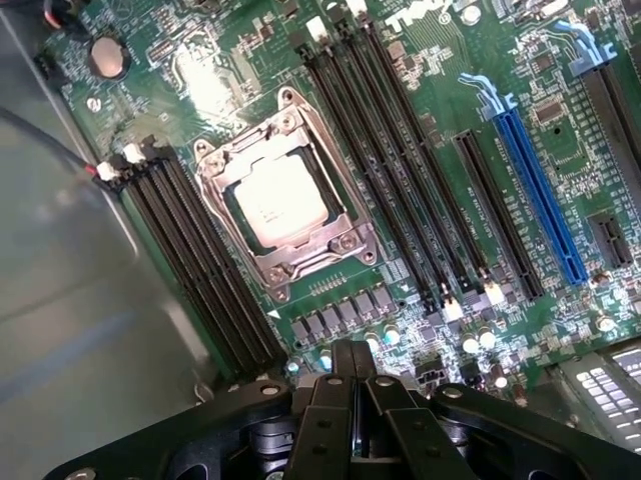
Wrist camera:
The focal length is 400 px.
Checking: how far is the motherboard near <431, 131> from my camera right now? 7.6 inches
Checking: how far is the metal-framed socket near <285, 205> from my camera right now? 8.3 inches
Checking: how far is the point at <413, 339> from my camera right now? 8.7 inches
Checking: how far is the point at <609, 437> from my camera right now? 6.3 inches
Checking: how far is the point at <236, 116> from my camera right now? 8.3 inches
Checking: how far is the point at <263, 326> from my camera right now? 9.1 inches
